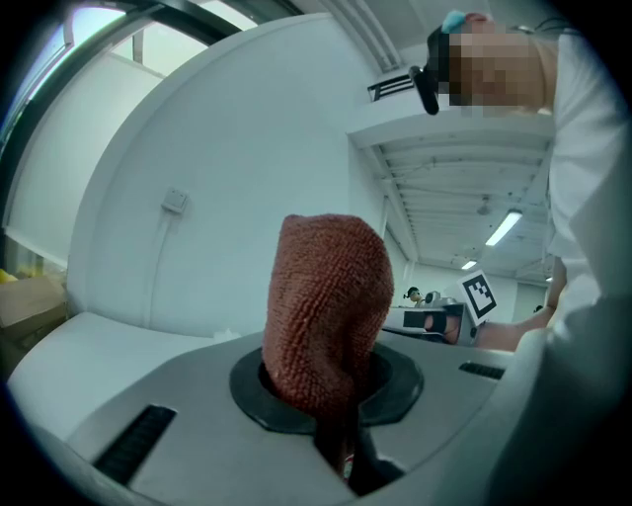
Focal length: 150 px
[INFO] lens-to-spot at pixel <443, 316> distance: 6.0 inches
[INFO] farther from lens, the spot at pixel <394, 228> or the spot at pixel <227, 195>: The spot at pixel <394, 228>
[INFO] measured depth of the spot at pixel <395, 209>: 89.3 inches
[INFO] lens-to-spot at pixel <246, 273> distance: 27.3 inches
